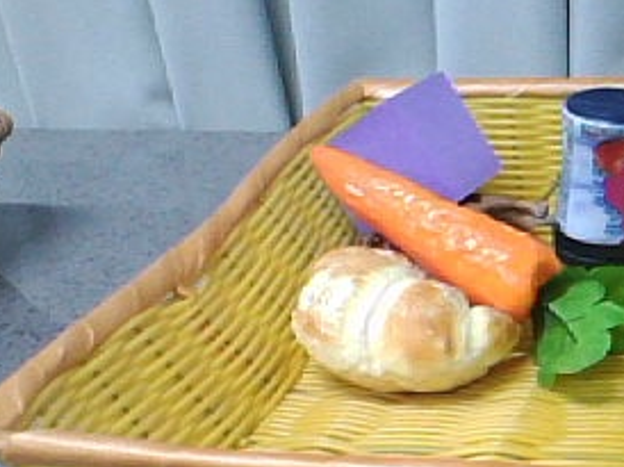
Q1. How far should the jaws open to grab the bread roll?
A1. About 4.9 centimeters.

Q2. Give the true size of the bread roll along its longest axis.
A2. About 7.8 centimeters.

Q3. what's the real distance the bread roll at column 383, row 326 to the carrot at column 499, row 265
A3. About 6.6 centimeters.

